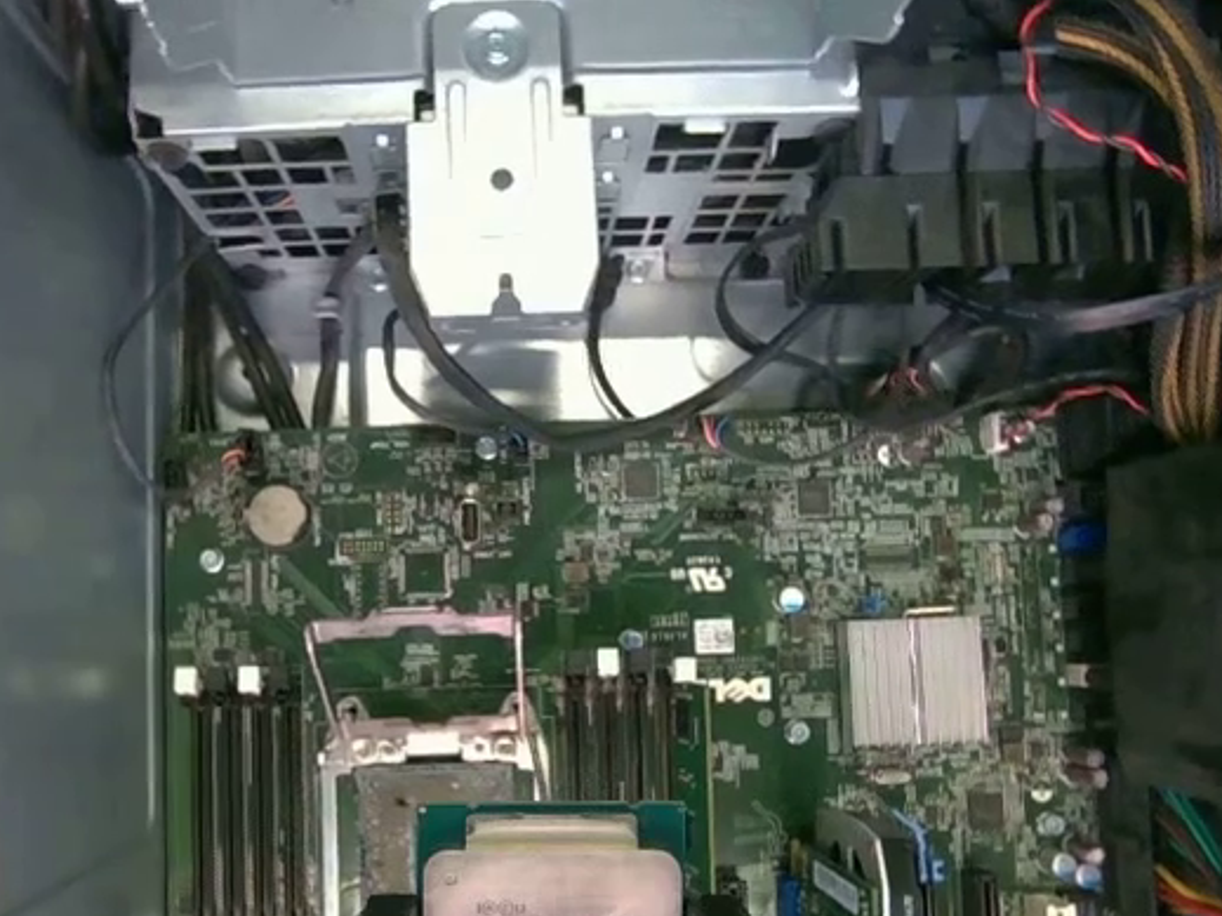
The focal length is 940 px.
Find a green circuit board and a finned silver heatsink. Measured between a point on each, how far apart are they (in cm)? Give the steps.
Green circuit board: pixel (695, 573), depth ≈ 31.4 cm
Finned silver heatsink: pixel (914, 672), depth ≈ 30.2 cm
Difference across the image ≈ 7.6 cm
Depth difference = 31.4 − 30.2 = 1.2 cm
Total distance = √(difference across the image² + depth difference²) = √(7.6² + 1.2²) = 7.7 cm
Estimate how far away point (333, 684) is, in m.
0.313
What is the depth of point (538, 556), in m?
0.315
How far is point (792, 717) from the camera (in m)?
0.310
